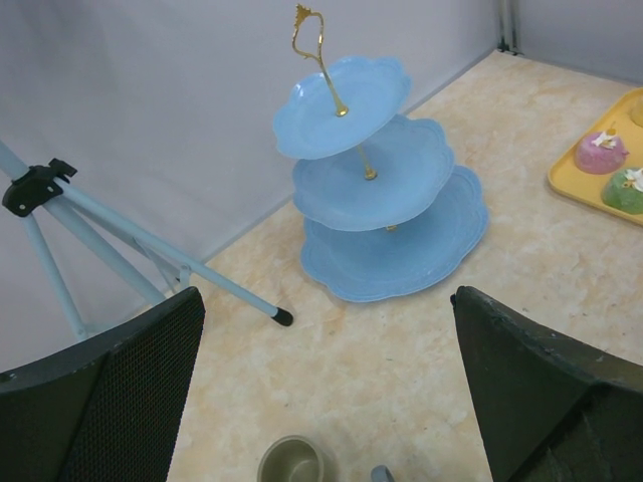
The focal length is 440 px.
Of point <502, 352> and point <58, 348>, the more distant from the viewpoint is point <58, 348>.
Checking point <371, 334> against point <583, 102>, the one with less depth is point <371, 334>.
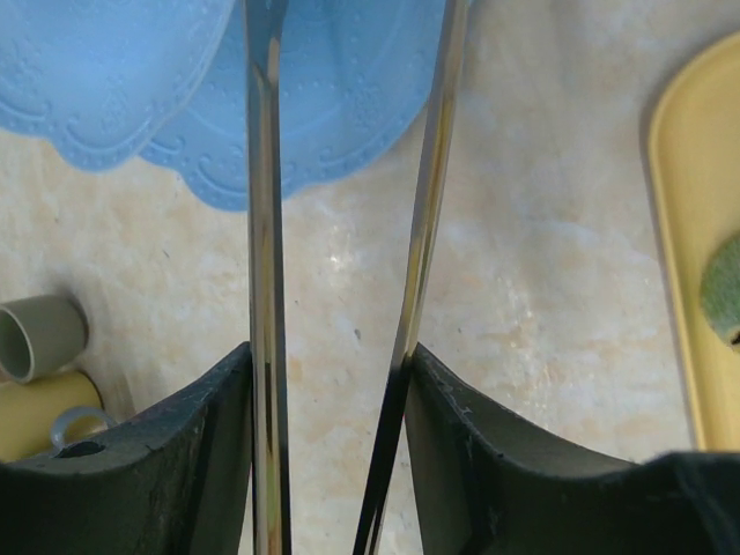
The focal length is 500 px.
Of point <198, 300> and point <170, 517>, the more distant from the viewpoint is point <198, 300>.
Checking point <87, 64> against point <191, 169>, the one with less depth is point <87, 64>.
